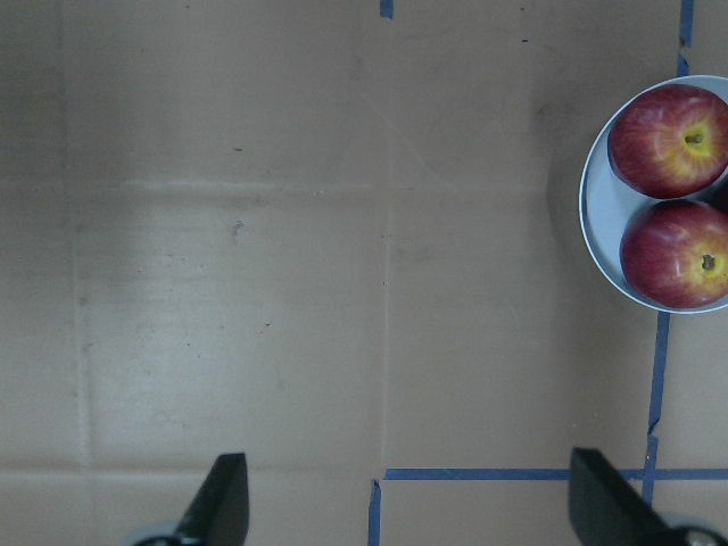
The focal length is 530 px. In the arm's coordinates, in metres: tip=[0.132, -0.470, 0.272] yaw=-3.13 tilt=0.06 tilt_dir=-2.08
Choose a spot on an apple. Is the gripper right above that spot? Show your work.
Apple: pixel (668, 137)
Spot straight below the gripper: (374, 327)
Error right in the picture ≈ 0.196 m
Error up in the picture ≈ 0.135 m
Picture right, in the arm's axes = (cos(yaw), sin(yaw)) = (cos(-3.13), sin(-3.13)) = (-1.000, -0.012)
Picture up, in the arm's axes = (-sin(yaw), cos(yaw)) = (0.012, -1.000)
Move = error right * picture right + error up * picture up = 0.196 * (-1.000, -0.012) + 0.135 * (0.012, -1.000) = (-0.194, -0.137) m
Target = tip + move = (0.132, -0.470) + (-0.194, -0.137) = (-0.062, -0.607) m
Distance to move = sqrt((-0.194)^2 + (-0.137)^2) = 0.237 m
Lined up (within 0.02 m)? 0.237 >= 0.02, so no
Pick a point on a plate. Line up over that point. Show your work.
Plate: pixel (607, 201)
Spot straight below the gripper: (374, 327)
Error right in the picture ≈ 0.186 m
Error up in the picture ≈ 0.098 m
Picture right, in the arm's axes = (cos(yaw), sin(yaw)) = (cos(-3.13), sin(-3.13)) = (-1.000, -0.012)
Picture up, in the arm's axes = (-sin(yaw), cos(yaw)) = (0.012, -1.000)
Move = error right * picture right + error up * picture up = 0.186 * (-1.000, -0.012) + 0.098 * (0.012, -1.000) = (-0.185, -0.100) m
Target = tip + move = (0.132, -0.470) + (-0.185, -0.100) = (-0.053, -0.570) m
Distance to move = sqrt((-0.185)^2 + (-0.100)^2) = 0.210 m
Already lined up (within 0.02 m)? 0.210 >= 0.02, so no
